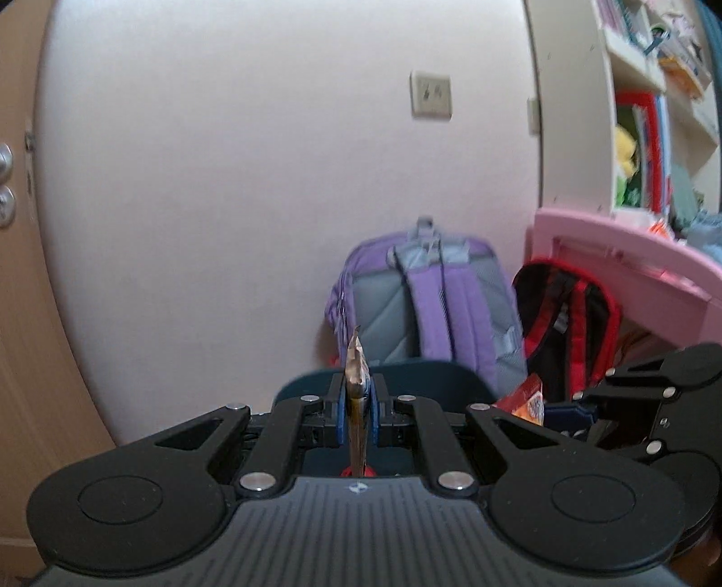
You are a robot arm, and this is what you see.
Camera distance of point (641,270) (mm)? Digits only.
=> 440
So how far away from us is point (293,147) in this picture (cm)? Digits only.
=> 51.6
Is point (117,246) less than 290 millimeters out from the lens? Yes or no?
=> no
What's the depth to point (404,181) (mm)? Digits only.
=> 589
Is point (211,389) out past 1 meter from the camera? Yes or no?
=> no
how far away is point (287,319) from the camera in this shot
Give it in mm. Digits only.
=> 615
